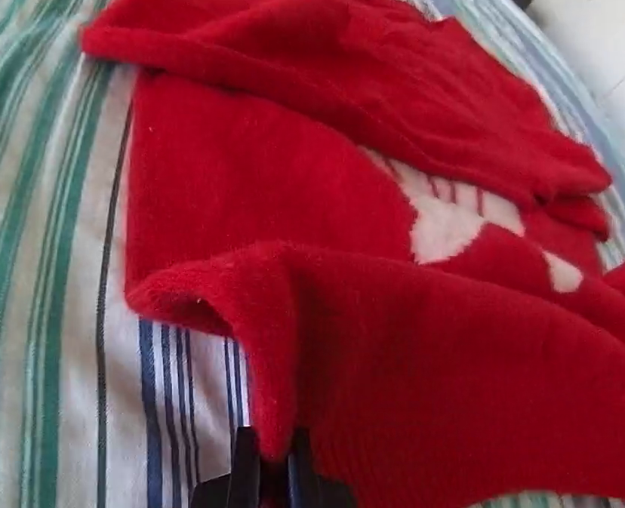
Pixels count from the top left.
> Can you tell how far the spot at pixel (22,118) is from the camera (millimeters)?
157 mm
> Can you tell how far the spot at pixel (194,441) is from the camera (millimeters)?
125 mm
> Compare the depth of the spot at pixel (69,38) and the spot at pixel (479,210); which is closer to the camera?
the spot at pixel (69,38)
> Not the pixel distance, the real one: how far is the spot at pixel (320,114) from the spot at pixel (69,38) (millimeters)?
132 mm
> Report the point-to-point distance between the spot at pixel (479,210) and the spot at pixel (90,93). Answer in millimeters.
207 mm
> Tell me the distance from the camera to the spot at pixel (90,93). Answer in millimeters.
181 mm
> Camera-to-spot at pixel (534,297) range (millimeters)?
187 mm
